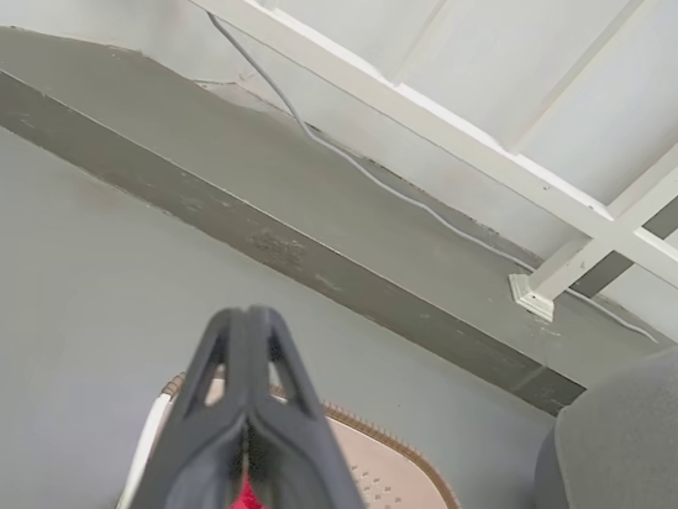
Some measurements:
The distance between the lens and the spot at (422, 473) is 50.9 cm.
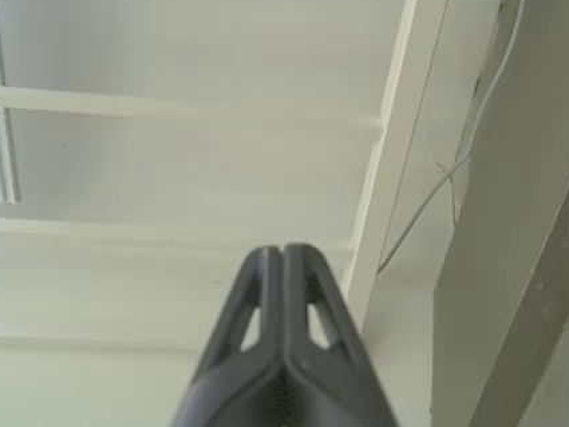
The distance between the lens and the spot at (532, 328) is 80.5 cm.
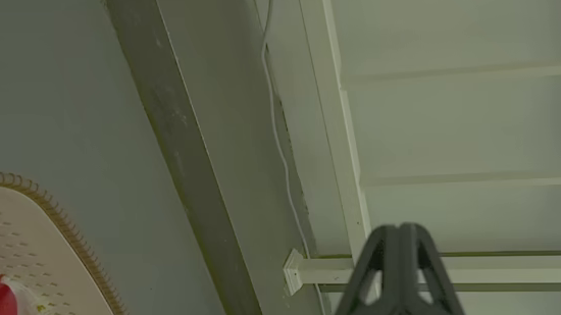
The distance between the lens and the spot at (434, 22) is 87.8 cm.
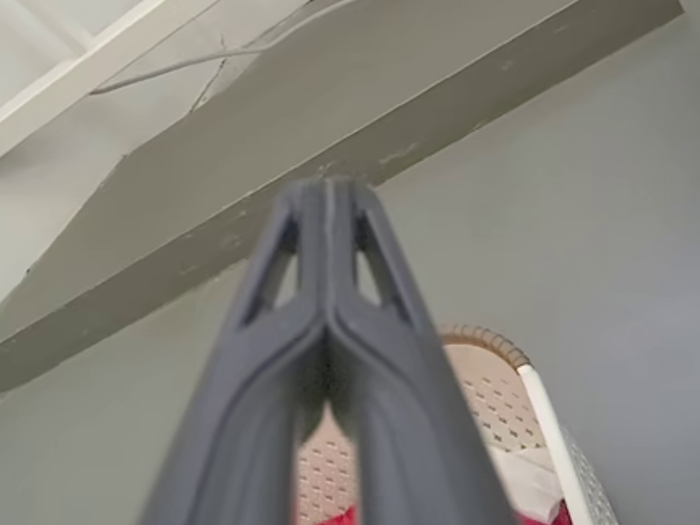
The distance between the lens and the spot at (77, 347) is 94.5 cm.
